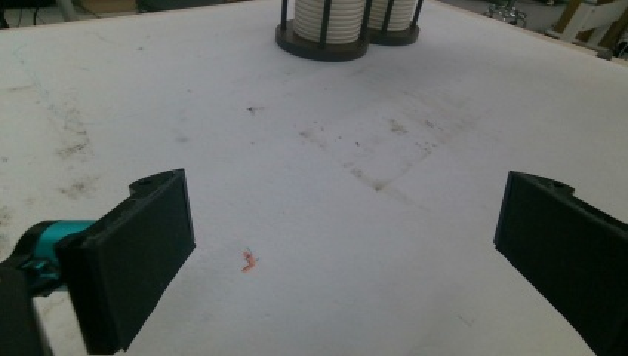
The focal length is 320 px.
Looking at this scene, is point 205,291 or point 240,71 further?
point 240,71

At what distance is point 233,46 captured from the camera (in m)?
0.341

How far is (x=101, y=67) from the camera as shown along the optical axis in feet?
0.912

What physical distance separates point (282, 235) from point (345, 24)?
25.8 centimetres

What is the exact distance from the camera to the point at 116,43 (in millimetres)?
318

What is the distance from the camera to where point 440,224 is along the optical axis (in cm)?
18.6

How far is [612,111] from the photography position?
32.8 cm

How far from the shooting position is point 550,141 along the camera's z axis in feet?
0.883

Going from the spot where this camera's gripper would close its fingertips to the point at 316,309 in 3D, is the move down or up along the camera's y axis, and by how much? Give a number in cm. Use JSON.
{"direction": "down", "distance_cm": 5.0}

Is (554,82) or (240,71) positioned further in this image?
(554,82)

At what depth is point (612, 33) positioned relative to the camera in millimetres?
2231

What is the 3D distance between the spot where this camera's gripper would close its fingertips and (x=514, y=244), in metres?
0.054

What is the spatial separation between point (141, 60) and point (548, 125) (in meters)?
0.380

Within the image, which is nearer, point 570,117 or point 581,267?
point 581,267

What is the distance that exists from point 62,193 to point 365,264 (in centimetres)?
16.5

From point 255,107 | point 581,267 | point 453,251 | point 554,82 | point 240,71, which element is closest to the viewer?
point 581,267

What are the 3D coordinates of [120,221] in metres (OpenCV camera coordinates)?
(-0.039, 0.009, 0.065)

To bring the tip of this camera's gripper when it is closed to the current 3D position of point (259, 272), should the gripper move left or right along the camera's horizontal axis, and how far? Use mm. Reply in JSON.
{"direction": "left", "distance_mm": 35}

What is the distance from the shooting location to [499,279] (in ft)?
0.533

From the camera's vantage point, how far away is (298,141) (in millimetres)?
230

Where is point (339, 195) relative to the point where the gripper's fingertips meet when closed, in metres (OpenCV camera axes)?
(0.006, 0.003, 0.081)

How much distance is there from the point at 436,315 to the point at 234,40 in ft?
1.091

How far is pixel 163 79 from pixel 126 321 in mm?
256

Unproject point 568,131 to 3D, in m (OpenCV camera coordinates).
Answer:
(0.227, -0.042, 0.286)

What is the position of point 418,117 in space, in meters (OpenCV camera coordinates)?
(0.088, -0.051, 0.273)

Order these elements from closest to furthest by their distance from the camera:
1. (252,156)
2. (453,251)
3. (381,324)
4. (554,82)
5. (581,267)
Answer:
(581,267), (381,324), (453,251), (252,156), (554,82)

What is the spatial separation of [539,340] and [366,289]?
3.09 inches
